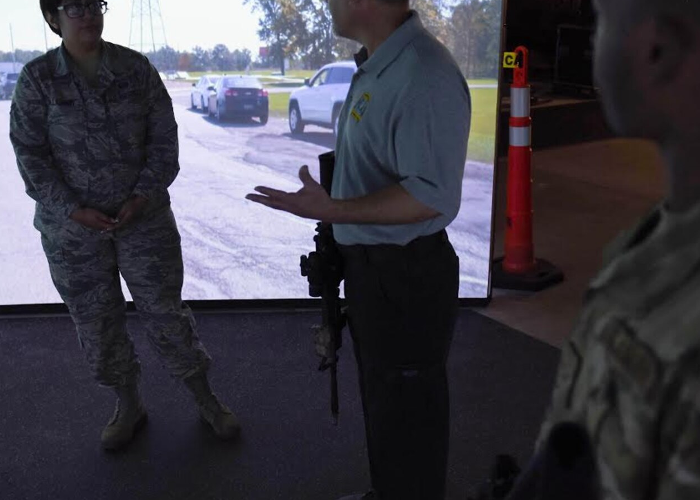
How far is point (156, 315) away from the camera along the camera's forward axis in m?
2.84

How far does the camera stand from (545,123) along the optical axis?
326 inches

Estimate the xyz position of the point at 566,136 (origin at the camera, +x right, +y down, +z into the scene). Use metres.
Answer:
(2.20, -1.15, 8.42)

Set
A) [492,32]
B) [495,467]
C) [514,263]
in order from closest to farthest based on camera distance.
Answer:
[495,467]
[492,32]
[514,263]

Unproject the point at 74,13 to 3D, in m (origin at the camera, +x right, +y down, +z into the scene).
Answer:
(-0.83, -0.71, 2.55)

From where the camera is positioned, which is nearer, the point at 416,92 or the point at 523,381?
the point at 416,92

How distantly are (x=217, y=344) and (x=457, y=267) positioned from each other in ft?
6.33

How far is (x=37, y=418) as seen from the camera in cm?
313

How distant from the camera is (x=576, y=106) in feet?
28.0

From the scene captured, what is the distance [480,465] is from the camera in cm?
274

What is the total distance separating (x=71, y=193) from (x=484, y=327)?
6.42ft

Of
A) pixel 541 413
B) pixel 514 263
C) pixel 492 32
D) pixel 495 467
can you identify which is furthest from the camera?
pixel 514 263

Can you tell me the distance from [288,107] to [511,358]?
149 cm

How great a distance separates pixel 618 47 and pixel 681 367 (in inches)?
9.8

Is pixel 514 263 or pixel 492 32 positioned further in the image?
pixel 514 263

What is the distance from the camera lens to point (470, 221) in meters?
3.88

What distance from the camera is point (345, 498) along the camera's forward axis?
2505 millimetres

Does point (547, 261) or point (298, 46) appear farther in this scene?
point (547, 261)

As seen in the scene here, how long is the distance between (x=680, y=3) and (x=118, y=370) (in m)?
2.58

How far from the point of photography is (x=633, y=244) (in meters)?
0.78

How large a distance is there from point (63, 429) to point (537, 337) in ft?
6.54

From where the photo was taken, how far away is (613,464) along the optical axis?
2.08ft

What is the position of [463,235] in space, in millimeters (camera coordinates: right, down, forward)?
(533, -69, 3908)
